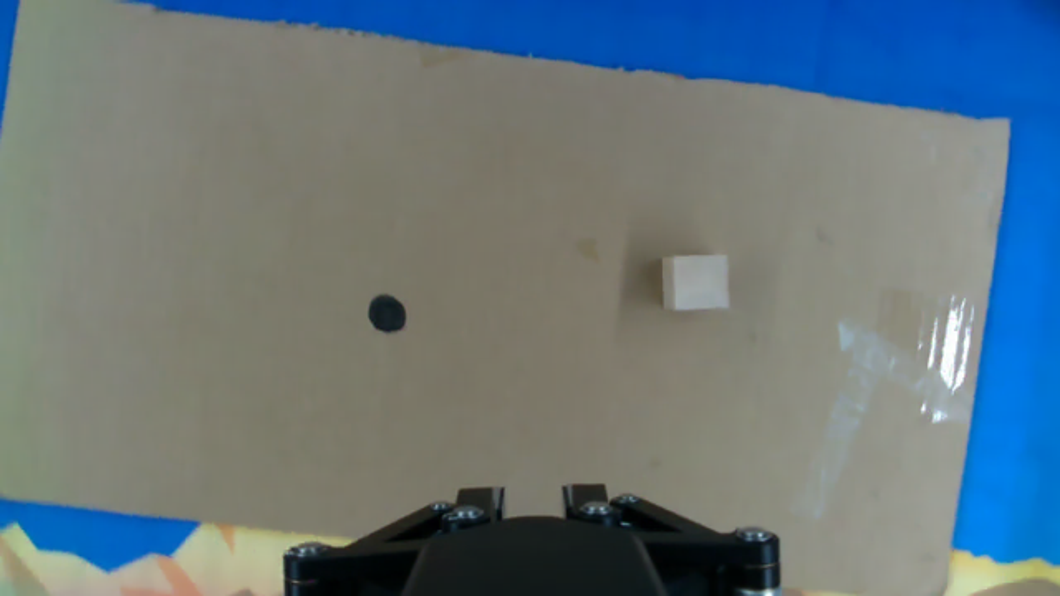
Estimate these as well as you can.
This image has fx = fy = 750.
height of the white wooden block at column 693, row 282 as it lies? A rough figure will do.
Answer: 3 centimeters
